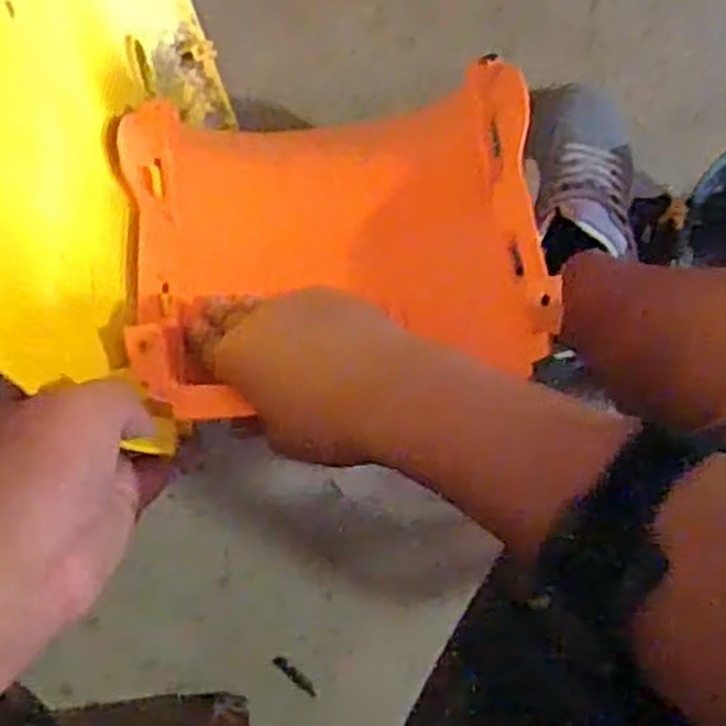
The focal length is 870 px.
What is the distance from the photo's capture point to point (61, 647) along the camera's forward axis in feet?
2.462

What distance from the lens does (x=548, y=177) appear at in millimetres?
724

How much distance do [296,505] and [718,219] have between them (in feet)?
1.426

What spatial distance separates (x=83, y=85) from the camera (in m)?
0.510

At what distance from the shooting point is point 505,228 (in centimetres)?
48.0

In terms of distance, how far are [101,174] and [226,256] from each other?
3.29 inches

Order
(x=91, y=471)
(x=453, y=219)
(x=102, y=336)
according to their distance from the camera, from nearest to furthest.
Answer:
(x=91, y=471) < (x=102, y=336) < (x=453, y=219)

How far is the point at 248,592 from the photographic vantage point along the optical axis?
77.6 centimetres

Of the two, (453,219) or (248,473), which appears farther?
(248,473)

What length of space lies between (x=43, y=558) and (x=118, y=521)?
0.049 meters

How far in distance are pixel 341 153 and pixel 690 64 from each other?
43.9 centimetres

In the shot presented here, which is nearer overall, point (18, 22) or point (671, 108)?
point (18, 22)

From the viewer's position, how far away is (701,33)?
0.809m

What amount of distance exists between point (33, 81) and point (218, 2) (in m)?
0.364

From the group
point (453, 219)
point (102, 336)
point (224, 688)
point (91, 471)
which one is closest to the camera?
point (91, 471)

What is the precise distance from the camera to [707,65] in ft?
2.655

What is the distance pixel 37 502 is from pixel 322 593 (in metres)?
0.487

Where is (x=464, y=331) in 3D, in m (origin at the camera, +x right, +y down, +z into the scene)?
(0.052, -0.016, 0.448)

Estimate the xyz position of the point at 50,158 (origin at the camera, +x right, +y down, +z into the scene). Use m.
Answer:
(-0.164, -0.107, 0.457)

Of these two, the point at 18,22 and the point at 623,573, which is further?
the point at 18,22

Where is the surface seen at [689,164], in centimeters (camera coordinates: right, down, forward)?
(29.8, -18.1, 79.3)

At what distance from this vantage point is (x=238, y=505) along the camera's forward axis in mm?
775

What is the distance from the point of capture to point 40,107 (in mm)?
459
